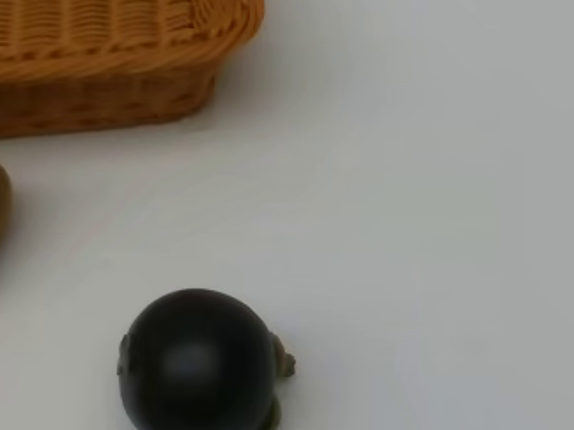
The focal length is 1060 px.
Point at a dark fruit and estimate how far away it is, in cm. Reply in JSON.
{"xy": [201, 367], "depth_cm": 38.6}
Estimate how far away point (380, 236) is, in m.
0.499
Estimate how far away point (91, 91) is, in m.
0.507
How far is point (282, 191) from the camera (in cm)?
51.7
